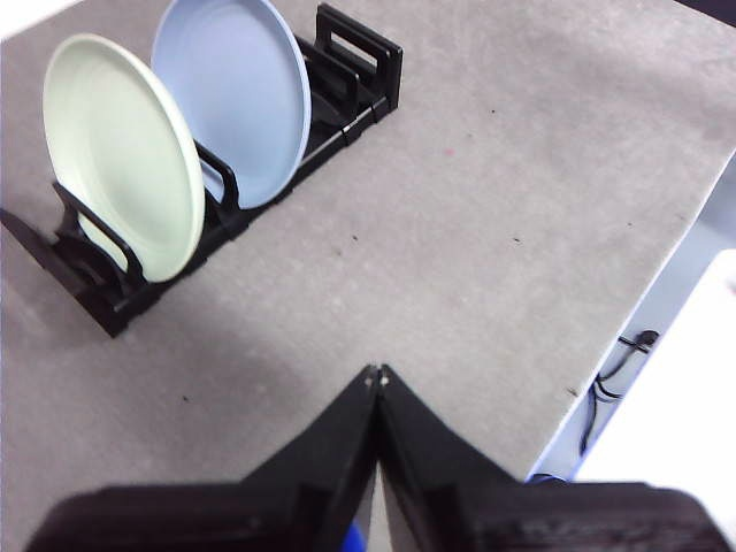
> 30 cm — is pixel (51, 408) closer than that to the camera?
no
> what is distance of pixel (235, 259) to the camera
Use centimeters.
It's 51.3 cm away.
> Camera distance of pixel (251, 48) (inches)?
18.8 in.
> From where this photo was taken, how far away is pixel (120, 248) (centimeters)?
Estimated at 43.8 cm.
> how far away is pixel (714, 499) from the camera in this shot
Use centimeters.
Roughly 41.8 cm from the viewpoint.
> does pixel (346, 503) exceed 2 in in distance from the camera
yes
